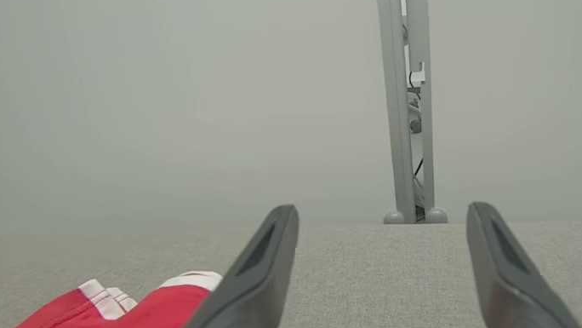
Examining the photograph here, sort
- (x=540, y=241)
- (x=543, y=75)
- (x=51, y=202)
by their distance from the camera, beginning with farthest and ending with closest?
(x=51, y=202), (x=543, y=75), (x=540, y=241)

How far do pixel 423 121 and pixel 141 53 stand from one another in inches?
19.24

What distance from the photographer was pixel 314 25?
0.664m

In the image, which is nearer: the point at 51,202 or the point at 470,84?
the point at 470,84

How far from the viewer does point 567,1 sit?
1.739ft

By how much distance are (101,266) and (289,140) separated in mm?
350

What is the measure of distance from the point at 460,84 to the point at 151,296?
0.531 meters

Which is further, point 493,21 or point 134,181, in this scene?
point 134,181

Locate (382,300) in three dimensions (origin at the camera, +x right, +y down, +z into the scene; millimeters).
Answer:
(72, 108, 330)

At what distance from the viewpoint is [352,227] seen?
1.555ft

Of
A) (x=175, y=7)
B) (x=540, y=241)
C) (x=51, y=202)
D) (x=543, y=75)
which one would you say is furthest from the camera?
(x=51, y=202)

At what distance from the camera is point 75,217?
937 mm

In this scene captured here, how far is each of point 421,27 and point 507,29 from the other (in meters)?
0.130

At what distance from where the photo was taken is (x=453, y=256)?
374 millimetres

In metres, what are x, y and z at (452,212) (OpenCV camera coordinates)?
(0.283, 0.088, 0.712)

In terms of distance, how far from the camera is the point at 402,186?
720 millimetres

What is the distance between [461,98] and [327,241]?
354mm

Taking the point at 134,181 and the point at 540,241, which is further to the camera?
the point at 134,181

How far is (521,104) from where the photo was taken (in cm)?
60.5

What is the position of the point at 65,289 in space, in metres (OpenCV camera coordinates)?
(-0.217, 0.122, 0.462)

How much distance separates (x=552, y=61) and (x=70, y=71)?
80.6cm

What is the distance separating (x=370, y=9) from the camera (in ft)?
2.070

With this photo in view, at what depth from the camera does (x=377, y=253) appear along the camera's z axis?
40.5 centimetres
